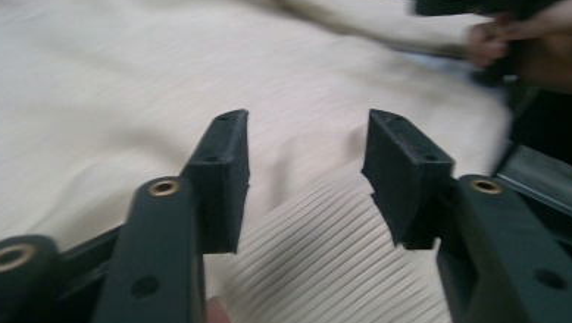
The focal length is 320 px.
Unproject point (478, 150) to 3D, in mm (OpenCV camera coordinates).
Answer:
(142, -8, 231)

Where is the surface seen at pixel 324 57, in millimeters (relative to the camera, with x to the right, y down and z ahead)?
(36, -98, 300)

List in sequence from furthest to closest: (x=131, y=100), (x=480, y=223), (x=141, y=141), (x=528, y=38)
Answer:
1. (x=528, y=38)
2. (x=131, y=100)
3. (x=141, y=141)
4. (x=480, y=223)

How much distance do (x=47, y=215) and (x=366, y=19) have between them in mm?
326

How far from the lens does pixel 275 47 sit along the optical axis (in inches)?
11.98

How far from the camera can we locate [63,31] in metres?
0.29

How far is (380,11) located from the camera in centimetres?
36.9

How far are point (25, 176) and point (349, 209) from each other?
177 millimetres

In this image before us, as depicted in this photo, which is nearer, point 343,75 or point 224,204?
point 224,204

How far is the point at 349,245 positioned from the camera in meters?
0.16

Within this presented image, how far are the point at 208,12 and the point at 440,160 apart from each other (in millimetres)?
329

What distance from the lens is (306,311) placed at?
13.9 centimetres

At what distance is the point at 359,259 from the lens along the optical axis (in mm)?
158

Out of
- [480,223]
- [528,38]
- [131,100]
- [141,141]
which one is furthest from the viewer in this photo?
[528,38]

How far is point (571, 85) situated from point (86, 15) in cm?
46.0

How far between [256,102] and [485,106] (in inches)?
7.86

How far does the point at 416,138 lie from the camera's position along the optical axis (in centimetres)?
9.2

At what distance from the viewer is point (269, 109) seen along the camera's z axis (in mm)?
238

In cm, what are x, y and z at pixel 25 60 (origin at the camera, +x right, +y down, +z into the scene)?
(-20.4, -7.9, 25.1)

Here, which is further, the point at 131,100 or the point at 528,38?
the point at 528,38

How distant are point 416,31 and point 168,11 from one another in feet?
0.88

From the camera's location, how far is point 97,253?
6.9 cm

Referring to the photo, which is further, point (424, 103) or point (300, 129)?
point (424, 103)
